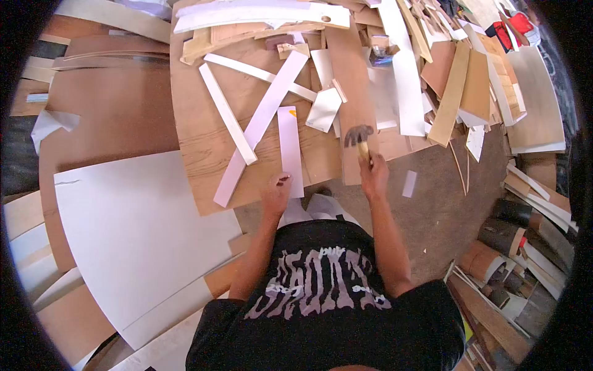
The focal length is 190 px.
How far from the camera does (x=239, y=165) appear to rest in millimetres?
595

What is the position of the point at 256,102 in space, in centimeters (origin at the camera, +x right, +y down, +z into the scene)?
(-13.0, -25.9, 60.0)

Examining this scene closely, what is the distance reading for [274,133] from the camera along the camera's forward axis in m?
0.62

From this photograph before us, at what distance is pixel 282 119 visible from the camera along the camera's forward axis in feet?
2.00

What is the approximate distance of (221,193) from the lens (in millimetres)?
619

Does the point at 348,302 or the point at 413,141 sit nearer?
the point at 348,302

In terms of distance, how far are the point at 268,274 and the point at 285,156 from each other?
0.37 m

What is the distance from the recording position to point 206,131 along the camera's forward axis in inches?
24.74

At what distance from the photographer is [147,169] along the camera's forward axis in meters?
0.94

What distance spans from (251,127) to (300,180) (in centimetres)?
23.8

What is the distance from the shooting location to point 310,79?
0.60m

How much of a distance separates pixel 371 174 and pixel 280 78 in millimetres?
421

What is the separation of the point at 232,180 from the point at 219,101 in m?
0.28

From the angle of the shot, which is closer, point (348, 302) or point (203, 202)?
point (348, 302)

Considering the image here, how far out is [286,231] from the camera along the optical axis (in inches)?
20.94

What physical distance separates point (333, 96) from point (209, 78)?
44.8cm

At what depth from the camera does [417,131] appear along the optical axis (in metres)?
0.54

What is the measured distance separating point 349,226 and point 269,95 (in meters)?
0.49

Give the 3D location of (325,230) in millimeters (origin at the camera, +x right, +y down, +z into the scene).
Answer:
(86, 143, 510)

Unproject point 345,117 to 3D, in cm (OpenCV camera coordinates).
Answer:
(16.6, -19.9, 57.7)
